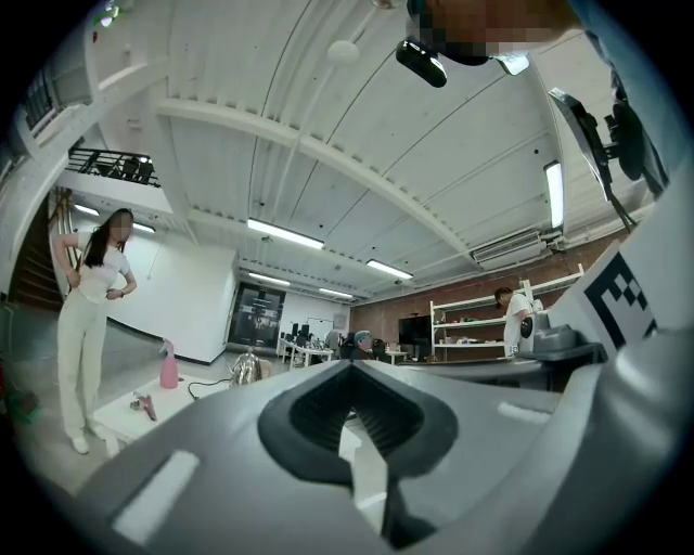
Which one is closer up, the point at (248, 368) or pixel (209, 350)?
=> the point at (248, 368)
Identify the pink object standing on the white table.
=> It is a pink spray bottle.
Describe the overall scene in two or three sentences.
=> This is a fisheye view of a spacious indoor workspace with a white beamed ceiling and long strip lights. Several people are around the room, along with desks, a white table and shelving against a brick wall. Grey gripper parts fill the foreground.
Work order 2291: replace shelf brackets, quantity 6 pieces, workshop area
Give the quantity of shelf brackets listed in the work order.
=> 6 pieces
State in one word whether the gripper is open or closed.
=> Unclear
